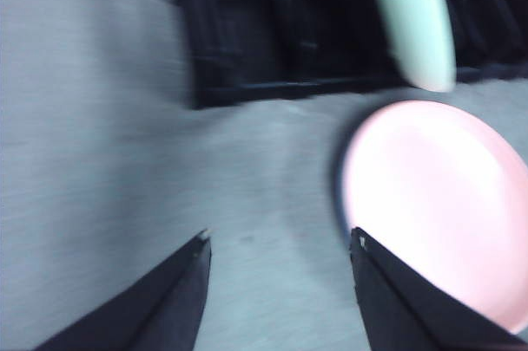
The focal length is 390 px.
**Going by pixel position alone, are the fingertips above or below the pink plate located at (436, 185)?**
Below.

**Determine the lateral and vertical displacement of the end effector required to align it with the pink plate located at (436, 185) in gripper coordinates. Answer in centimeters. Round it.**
14 cm to the right, 9 cm down.

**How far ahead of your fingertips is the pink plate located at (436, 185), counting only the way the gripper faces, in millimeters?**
228 mm.

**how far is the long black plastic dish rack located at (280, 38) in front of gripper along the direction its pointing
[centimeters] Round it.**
28 cm.

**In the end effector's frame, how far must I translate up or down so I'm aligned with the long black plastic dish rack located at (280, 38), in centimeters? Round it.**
4 cm up.

